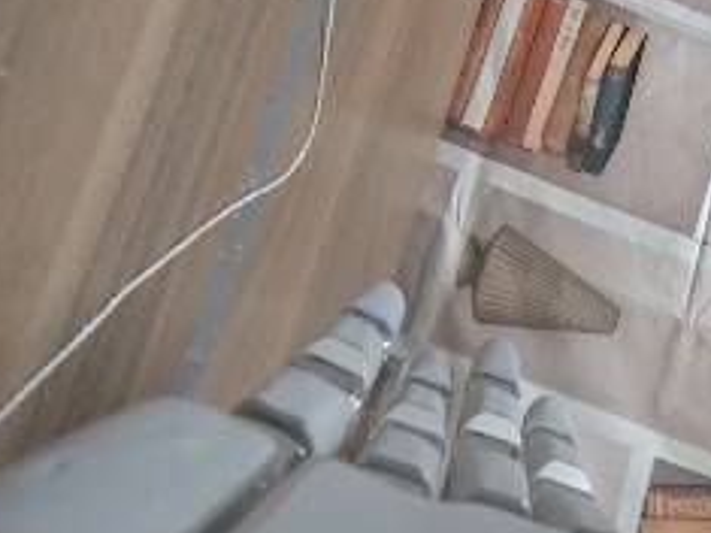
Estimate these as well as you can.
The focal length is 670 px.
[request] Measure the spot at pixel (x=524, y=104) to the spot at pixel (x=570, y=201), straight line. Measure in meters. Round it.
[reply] Best guess: 0.08 m.
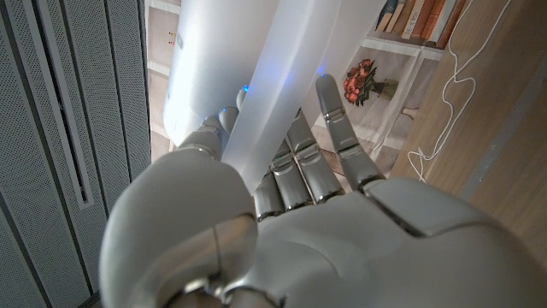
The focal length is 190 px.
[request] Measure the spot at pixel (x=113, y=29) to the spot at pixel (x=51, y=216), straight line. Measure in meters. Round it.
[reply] Best guess: 1.03 m.
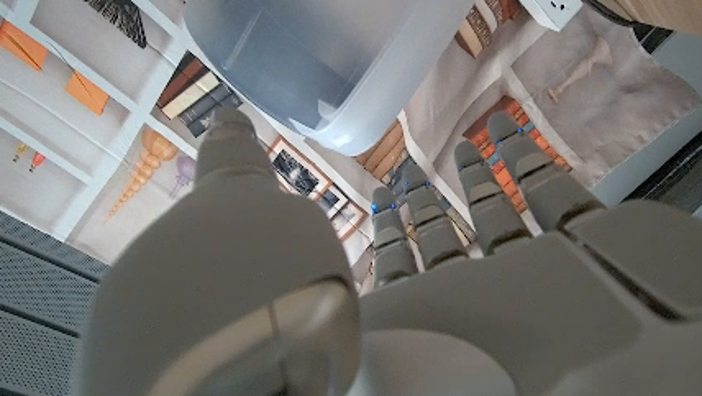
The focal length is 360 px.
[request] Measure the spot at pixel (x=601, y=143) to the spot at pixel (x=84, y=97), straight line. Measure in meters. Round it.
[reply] Best guess: 0.83 m.
